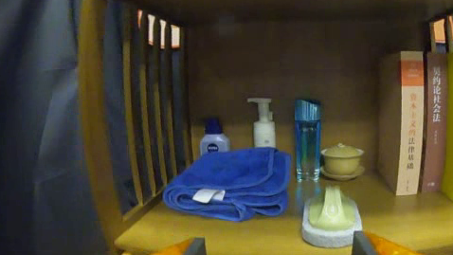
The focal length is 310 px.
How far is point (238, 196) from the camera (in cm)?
43.8
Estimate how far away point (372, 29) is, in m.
0.631
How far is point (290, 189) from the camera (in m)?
0.563
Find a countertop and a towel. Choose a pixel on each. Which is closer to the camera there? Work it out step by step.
Countertop: pixel (416, 220), depth ≈ 39.3 cm
Towel: pixel (229, 183), depth ≈ 45.7 cm
Depths: 39.3 < 45.7
Closer: countertop
